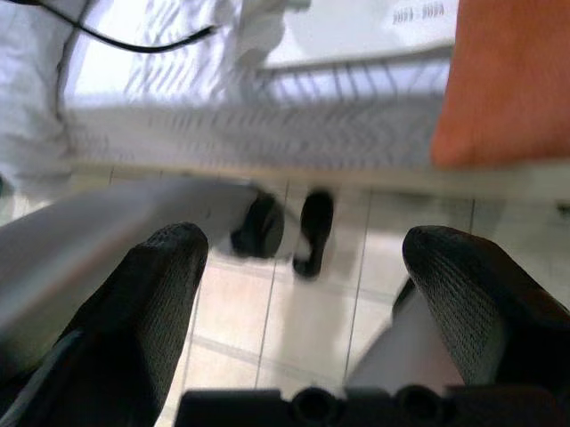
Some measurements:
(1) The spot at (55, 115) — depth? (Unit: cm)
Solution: 48.7 cm
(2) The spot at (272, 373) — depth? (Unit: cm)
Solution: 75.6 cm
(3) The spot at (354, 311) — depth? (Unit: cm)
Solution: 70.3 cm
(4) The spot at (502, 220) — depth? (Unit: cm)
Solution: 60.7 cm
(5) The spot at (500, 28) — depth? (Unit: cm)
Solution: 17.1 cm
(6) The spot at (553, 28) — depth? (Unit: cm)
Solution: 15.5 cm
